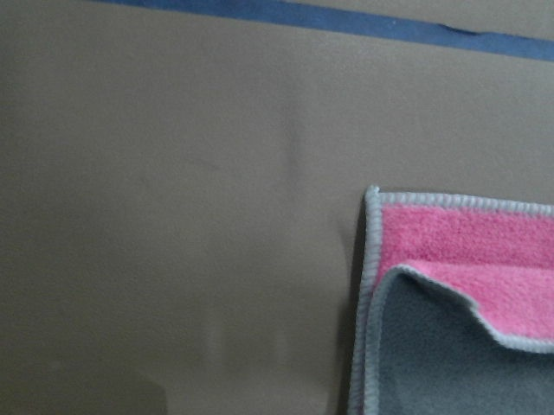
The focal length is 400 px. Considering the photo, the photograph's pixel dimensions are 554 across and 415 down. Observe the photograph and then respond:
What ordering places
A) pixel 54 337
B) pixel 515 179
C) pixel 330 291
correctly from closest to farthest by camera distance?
pixel 54 337, pixel 330 291, pixel 515 179

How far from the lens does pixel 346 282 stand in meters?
0.17

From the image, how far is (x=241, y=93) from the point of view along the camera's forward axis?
16.1cm

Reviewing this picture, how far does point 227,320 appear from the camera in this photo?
155 millimetres

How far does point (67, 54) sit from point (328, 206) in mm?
114

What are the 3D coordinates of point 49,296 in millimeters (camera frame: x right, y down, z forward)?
(-81, 31, 143)

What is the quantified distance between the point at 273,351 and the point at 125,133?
10.1cm

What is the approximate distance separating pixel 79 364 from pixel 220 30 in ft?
0.45

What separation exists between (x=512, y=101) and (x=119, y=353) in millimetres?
200

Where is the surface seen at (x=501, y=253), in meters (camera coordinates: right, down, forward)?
(0.099, 0.019, 0.178)

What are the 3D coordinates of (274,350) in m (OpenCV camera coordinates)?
(-0.001, 0.056, 0.159)

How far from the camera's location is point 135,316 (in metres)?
0.15

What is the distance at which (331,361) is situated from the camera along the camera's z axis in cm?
16.3

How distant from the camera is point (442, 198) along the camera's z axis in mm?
173

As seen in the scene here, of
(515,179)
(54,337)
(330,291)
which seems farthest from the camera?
(515,179)

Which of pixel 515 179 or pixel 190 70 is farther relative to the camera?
pixel 515 179

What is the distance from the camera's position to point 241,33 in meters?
0.16

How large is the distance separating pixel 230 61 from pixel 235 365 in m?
0.12

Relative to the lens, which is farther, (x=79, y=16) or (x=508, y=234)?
(x=508, y=234)

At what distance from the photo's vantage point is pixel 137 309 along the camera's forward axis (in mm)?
149

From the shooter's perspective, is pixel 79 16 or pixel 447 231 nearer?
pixel 79 16

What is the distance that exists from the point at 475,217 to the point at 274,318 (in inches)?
3.86

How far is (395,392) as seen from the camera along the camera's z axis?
0.534 feet
